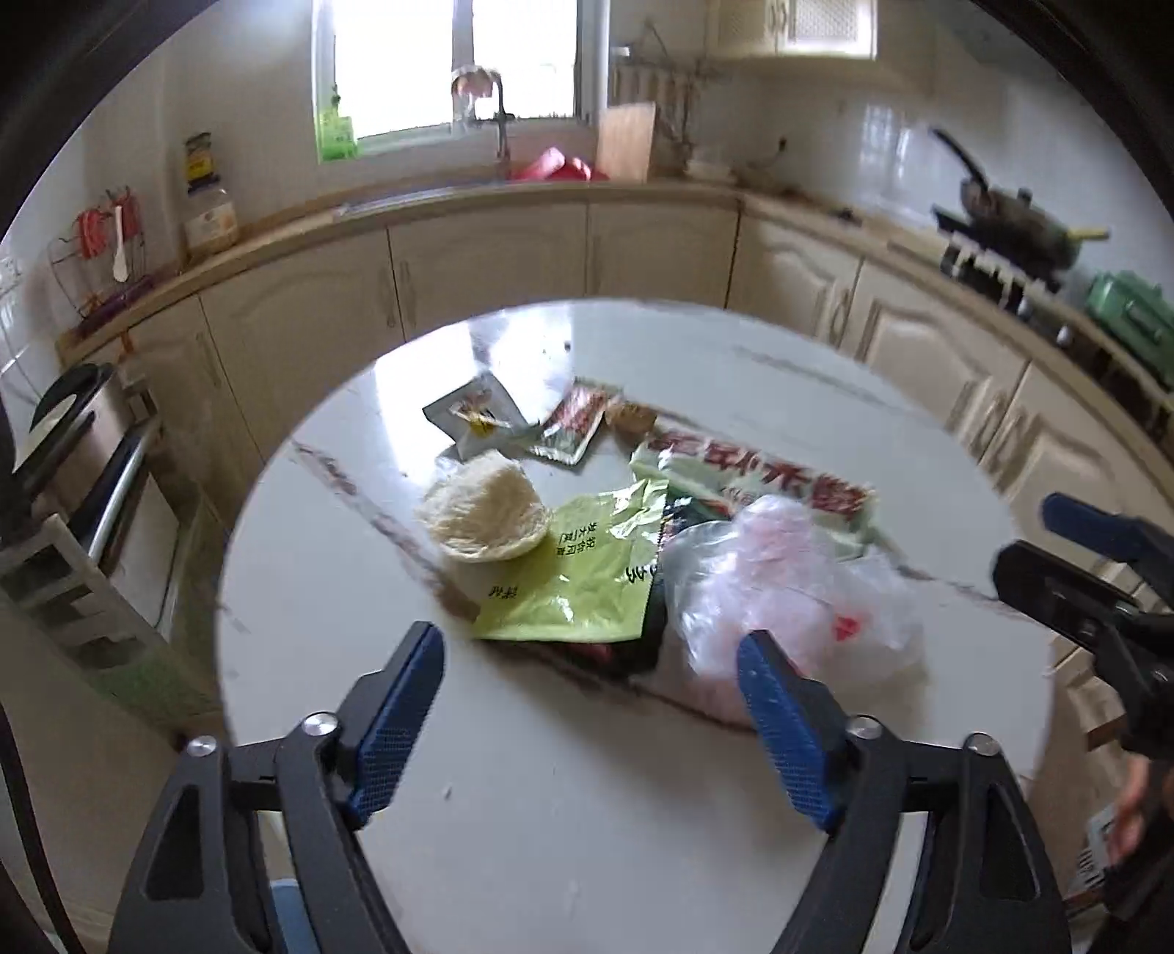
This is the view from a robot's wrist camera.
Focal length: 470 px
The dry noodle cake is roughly 57 millimeters across.
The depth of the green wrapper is 201 millimeters.
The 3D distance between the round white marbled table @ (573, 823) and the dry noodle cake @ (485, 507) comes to 154 millimeters.
